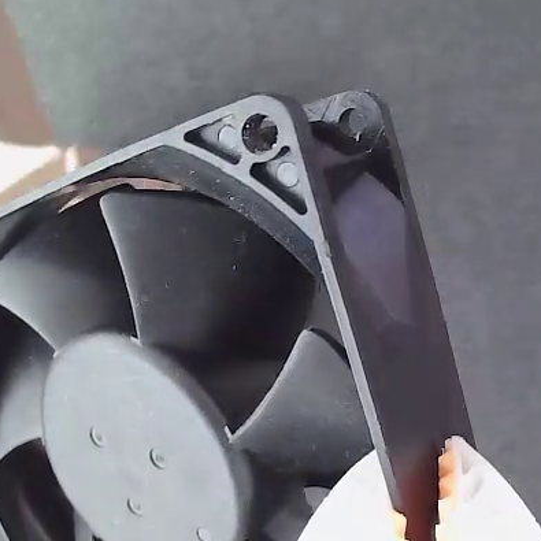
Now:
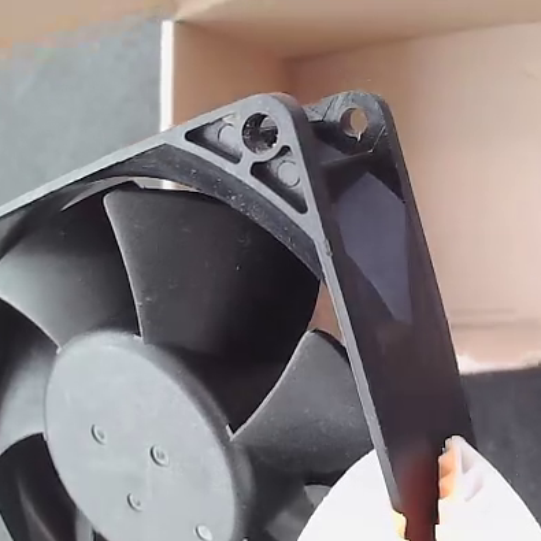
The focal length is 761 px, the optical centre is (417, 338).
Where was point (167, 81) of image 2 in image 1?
out of view
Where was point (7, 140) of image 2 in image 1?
out of view
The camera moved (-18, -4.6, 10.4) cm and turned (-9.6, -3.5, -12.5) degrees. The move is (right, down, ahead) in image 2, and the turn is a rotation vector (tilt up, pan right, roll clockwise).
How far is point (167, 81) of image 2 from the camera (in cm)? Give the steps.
Match in image 1: out of view, so can't triangulate
Depth: about 24.5 cm
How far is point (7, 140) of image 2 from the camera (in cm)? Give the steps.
Match in image 1: out of view, so can't triangulate
Depth: about 40.7 cm
